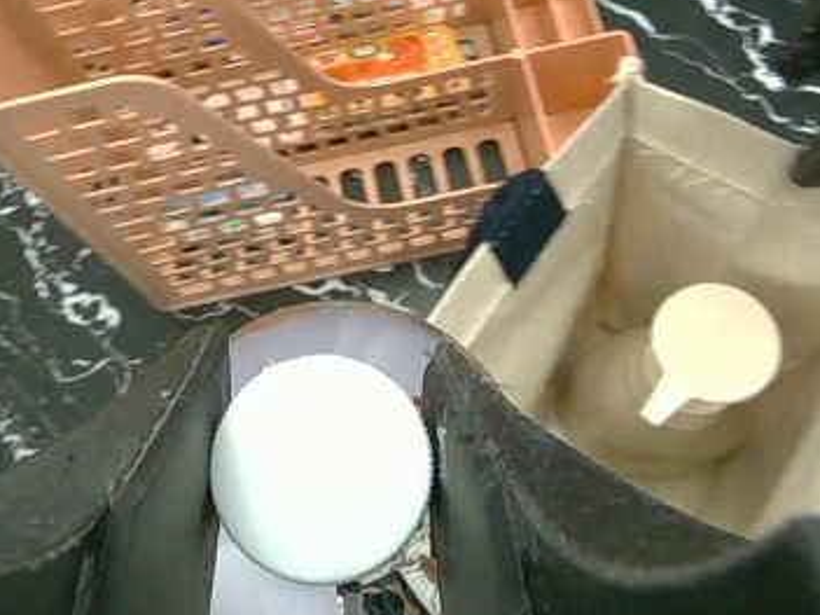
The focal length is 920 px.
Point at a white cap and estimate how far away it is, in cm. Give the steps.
Location: (318, 480)
Endpoints: (321, 356), (321, 583)
Apparent span = 583 - 356 = 227 px
True span ≈ 3.0 cm
Distance = focal length × true span / apparent span = 920 × 3.0 / 227 = 12.2 cm
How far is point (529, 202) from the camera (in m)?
0.347
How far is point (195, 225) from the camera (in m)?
0.498
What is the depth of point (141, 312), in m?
0.614
